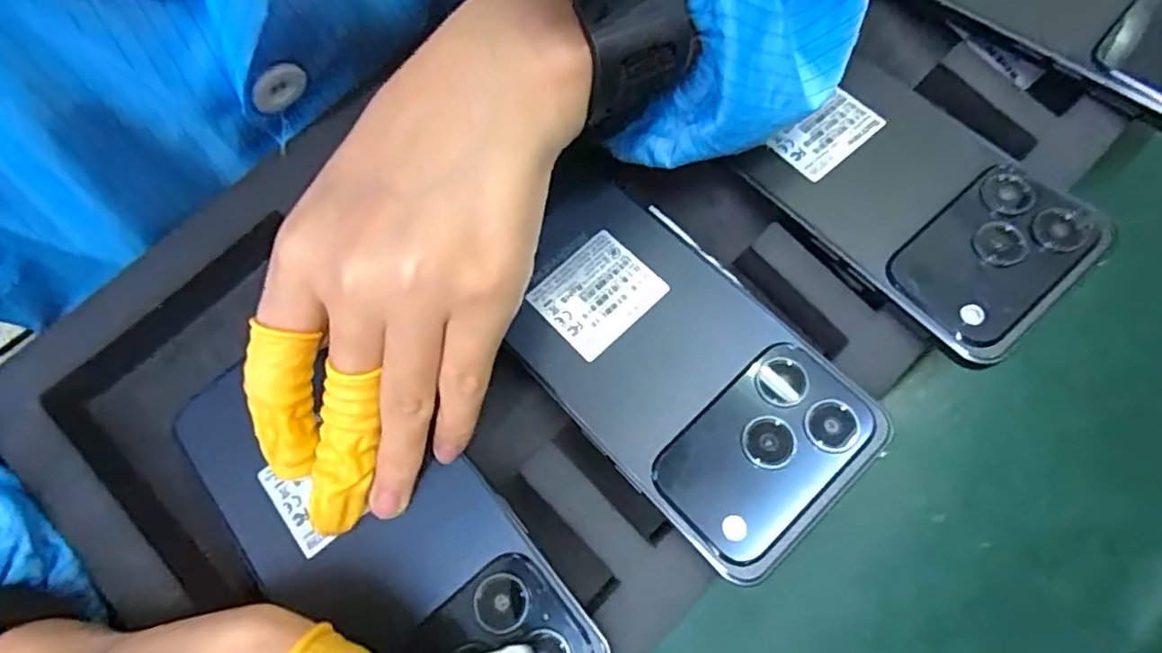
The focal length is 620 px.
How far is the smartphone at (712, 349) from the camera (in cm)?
21.4
